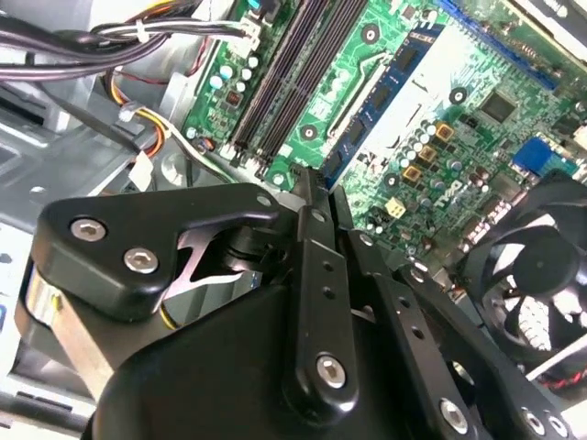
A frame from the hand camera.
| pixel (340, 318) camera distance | 7.7 cm |
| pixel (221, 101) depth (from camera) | 25.2 cm |
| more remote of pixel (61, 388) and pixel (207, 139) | pixel (207, 139) |
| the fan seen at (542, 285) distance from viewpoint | 19.7 cm |
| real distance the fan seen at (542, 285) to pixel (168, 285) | 20.6 cm |
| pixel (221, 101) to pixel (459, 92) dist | 16.4 cm |
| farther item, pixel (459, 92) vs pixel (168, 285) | pixel (459, 92) |
